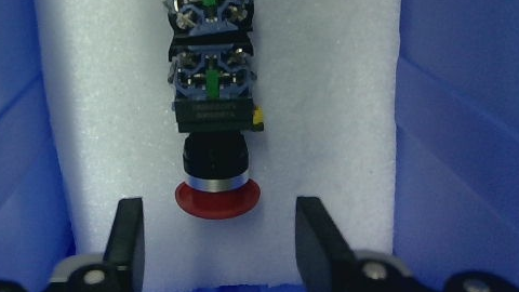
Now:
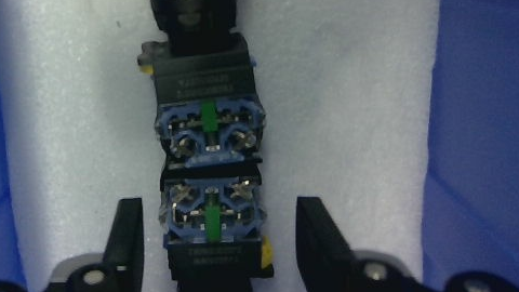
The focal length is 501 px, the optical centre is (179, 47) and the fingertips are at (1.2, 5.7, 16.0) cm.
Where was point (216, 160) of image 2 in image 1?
[214, 29]
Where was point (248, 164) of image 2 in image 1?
[240, 33]
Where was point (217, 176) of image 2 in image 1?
[215, 43]
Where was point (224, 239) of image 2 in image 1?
[221, 97]
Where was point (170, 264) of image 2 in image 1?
[177, 120]
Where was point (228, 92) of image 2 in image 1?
out of view
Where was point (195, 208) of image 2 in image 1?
[197, 71]
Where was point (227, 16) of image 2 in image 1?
out of view
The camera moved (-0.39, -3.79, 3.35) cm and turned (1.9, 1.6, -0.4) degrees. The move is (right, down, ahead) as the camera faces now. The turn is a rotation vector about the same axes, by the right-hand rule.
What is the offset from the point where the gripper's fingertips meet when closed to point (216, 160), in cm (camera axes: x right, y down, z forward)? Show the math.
In image 1: (214, 29)
Lens distortion: small
With the camera's turn undone = (214, 29) rotated by (-1.9, -1.6, 0.4) degrees = (200, 46)
Shift in y = 46 - 160 = -114 px
Pixels from centre = 46 - 47 = -1 px
Depth = (focal length · move down - pixels from centre · move ahead) / shift = (501 · (-3.79) - (-1) · 3.35) / (-114) = (-1898.79 - (-3.35)) / (-114) = -1895.44 / (-114) = 16.6 cm
Right of the camera = (x - centre x) · depth / focal length = (216 - 179) · 16.6 / 501 = 1.2 cm
Down from the camera = (y - centre y) · depth / focal length = (160 - 47) · 16.6 / 501 = 3.7 cm
Offset = (right, down, depth) - fingertips = (1.2, 3.7, 16.6) - (1.2, 5.7, 16.0) = (0.0, -2.0, 0.6) cm
Would the fingertips close on that exact spot? no
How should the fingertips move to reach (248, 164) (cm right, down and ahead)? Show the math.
In image 1: (240, 33)
Lens distortion: small
With the camera's turn undone = (240, 33) rotated by (-1.9, -1.6, 0.4) degrees = (226, 50)
Shift in y = 50 - 164 = -114 px
Pixels from centre = 50 - 47 = 3 px
Depth = (focal length · move down - pixels from centre · move ahead) / shift = (501 · (-3.79) - 3 · 3.35) / (-114) = (-1898.79 - 10.05) / (-114) = -1908.84 / (-114) = 16.7 cm
Right of the camera = (x - centre x) · depth / focal length = (248 - 179) · 16.7 / 501 = 2.3 cm
Down from the camera = (y - centre y) · depth / focal length = (164 - 47) · 16.7 / 501 = 3.9 cm
Offset = (right, down, depth) - fingertips = (2.3, 3.9, 16.7) - (1.2, 5.7, 16.0) = (1.1, -1.8, 0.7) cm
Would the fingertips close on that exact spot? maybe
